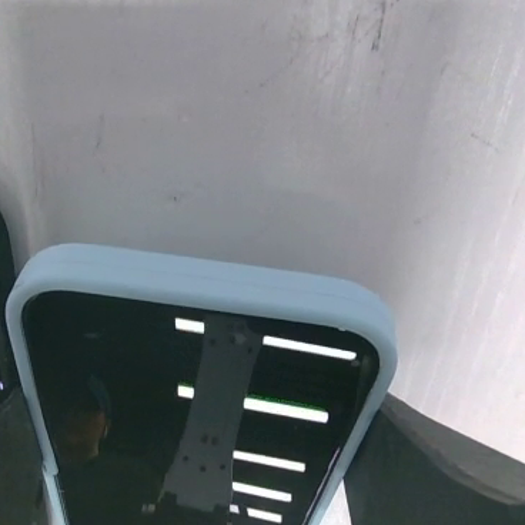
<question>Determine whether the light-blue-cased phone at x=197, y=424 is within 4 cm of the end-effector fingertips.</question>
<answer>yep</answer>
